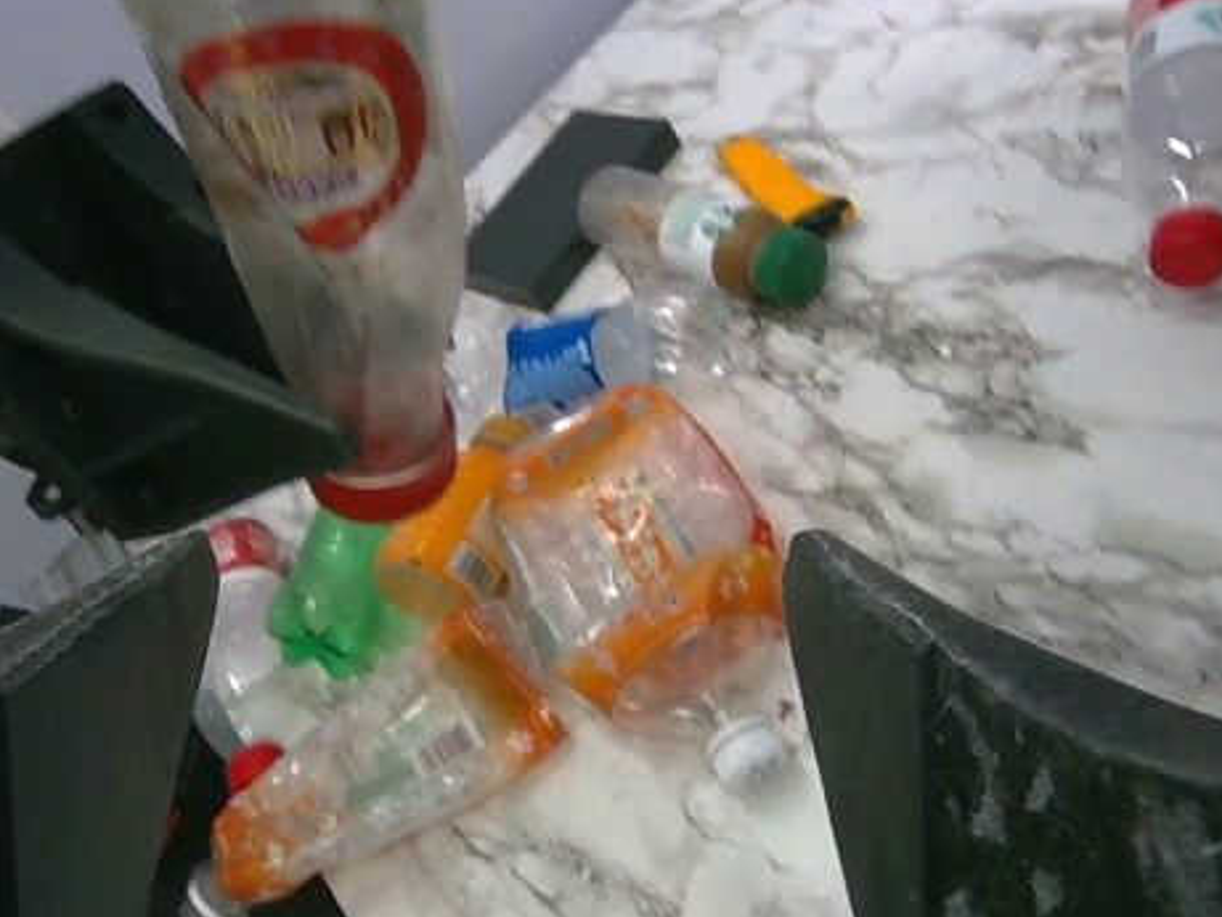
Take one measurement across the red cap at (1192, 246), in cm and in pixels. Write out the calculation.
Real span ≈ 3.3 cm
Edges: (1192, 208), (1192, 287)
Apparent span = 287 - 208 = 79 px
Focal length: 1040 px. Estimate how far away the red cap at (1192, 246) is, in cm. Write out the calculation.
Depth = focal length × real span / apparent span = 1040 × 3.3 / 79 = 43.4 cm
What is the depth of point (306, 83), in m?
0.17
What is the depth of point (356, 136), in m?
0.18
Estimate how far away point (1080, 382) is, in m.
0.47
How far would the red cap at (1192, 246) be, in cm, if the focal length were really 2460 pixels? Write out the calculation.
Depth = focal length × real span / apparent span = 2460 × 3.3 / 79 = 102.8 cm
